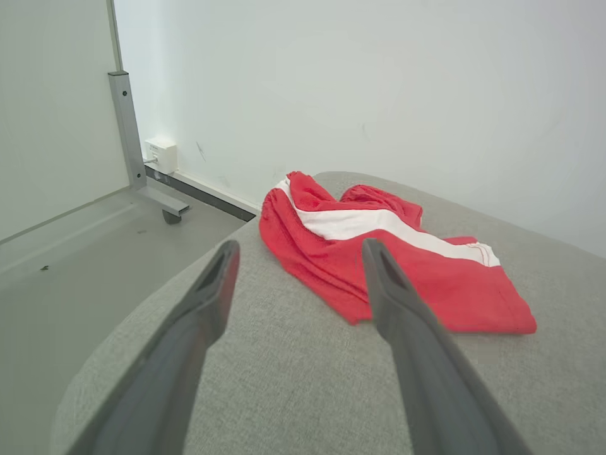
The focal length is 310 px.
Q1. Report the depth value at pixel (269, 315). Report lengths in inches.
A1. 10.1 in or so.

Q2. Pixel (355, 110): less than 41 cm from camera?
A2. No

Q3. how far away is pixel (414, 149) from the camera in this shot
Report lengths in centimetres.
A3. Roughly 61.6 cm.

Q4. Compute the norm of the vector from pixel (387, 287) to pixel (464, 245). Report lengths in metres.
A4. Best guess: 0.287 m.

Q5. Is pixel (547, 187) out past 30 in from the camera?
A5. No

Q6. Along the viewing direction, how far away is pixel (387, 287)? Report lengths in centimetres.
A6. The camera is 8.4 cm from pixel (387, 287).

